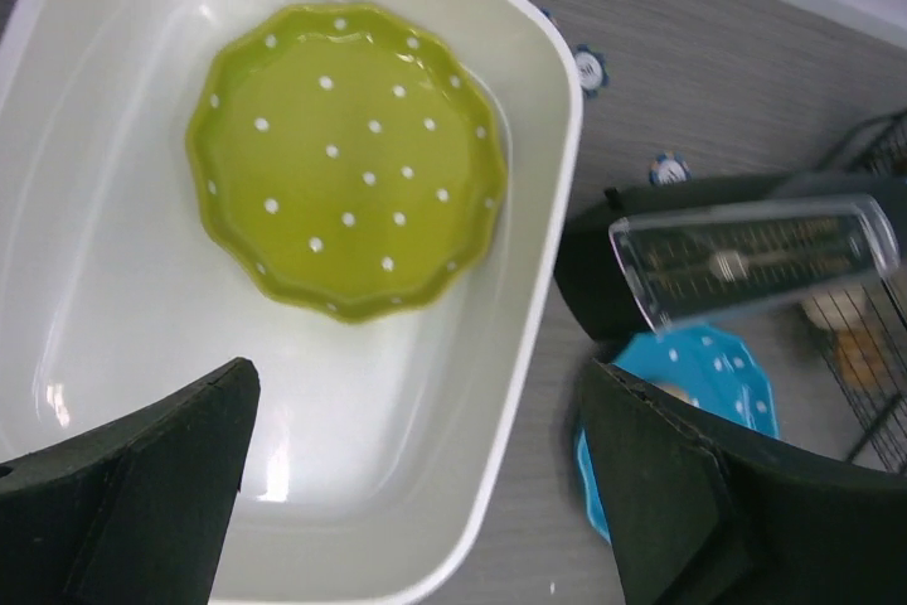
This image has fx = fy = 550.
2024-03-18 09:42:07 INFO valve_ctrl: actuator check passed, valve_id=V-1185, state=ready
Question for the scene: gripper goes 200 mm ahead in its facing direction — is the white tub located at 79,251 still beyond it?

No

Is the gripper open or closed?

It's open.

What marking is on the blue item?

It has small white dots near its edge.

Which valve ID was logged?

V-1185

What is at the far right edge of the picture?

It's a black wire mesh basket or rack.

